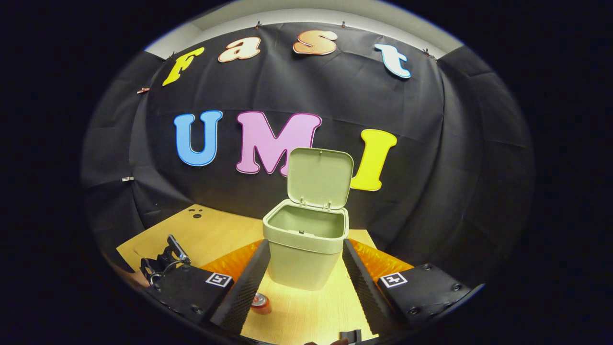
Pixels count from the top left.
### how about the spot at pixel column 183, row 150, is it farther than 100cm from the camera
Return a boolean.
false

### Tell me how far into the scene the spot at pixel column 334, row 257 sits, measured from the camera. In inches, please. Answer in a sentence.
In camera coordinates, the spot at pixel column 334, row 257 has a depth of 11.6in.

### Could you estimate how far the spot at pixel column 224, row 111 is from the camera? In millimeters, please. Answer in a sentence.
The estimated depth of the spot at pixel column 224, row 111 from the camera is 538mm.

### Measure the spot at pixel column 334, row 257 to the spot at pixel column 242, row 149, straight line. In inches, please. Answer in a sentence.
The actual distance between the spot at pixel column 334, row 257 and the spot at pixel column 242, row 149 is close to 22.4in.

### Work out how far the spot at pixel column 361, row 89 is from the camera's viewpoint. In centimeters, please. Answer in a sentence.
The spot at pixel column 361, row 89 is at a depth of 50.1cm.

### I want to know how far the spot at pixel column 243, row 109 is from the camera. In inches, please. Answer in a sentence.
The spot at pixel column 243, row 109 is at a depth of 21.4in.

